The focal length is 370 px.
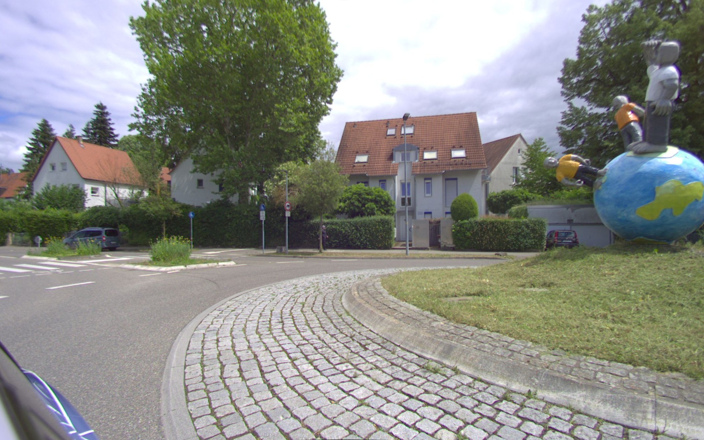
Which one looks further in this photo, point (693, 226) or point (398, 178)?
point (398, 178)

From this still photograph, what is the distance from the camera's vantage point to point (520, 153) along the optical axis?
1877 inches

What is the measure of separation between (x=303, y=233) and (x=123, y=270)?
13.9 m

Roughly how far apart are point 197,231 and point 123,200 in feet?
65.4

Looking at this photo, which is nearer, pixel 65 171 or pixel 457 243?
pixel 457 243

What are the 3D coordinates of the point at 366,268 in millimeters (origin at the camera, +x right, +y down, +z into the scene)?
(827, 1956, 14931)

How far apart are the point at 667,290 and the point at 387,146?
29242mm

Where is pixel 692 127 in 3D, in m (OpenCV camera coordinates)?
(19.18, -4.92, 20.28)

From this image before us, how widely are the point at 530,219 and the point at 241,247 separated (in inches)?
826

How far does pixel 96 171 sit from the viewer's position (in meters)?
43.8

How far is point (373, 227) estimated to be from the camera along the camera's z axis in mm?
26045

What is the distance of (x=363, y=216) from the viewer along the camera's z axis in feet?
91.9

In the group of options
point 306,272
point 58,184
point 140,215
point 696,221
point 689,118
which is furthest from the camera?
point 58,184

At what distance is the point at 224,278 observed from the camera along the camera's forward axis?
11564 mm

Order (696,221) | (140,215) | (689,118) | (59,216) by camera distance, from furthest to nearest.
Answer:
(59,216) → (140,215) → (689,118) → (696,221)

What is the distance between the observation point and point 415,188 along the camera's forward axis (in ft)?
98.4

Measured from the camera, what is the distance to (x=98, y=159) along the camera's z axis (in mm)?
45647

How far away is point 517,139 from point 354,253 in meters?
34.0

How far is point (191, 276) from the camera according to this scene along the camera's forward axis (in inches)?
484

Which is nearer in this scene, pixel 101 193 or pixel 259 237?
pixel 259 237

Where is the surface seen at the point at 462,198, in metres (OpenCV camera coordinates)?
(8.03, -1.37, 25.20)

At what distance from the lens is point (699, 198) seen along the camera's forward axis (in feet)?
20.0

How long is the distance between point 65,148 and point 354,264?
138ft
